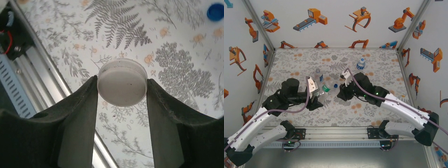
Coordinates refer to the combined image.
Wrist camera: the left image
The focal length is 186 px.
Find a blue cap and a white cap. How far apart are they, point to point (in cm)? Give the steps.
Blue cap: at (217, 12), depth ≈ 32.4 cm
White cap: at (122, 87), depth ≈ 13.9 cm
Difference across the image ≈ 19.4 cm
Depth difference = 32.4 − 13.9 = 18.5 cm
Straight-line distance = √(difference across the image² + depth difference²) = √(19.4² + 18.5²) = 26.8 cm
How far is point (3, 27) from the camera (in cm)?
41.7
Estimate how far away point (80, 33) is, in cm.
39.1
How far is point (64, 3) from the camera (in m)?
0.41
